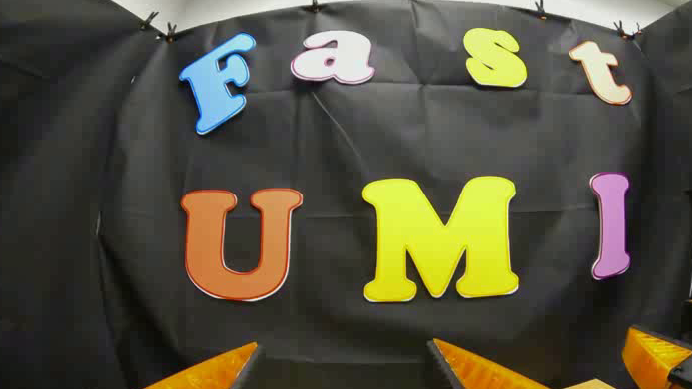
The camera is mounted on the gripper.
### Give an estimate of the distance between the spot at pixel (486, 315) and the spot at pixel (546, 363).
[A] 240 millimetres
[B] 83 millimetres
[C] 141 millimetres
[A]

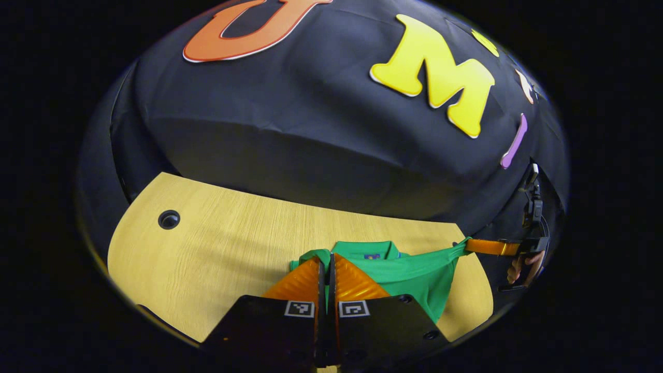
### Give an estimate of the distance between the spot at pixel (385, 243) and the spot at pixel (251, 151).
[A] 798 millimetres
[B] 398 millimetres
[B]

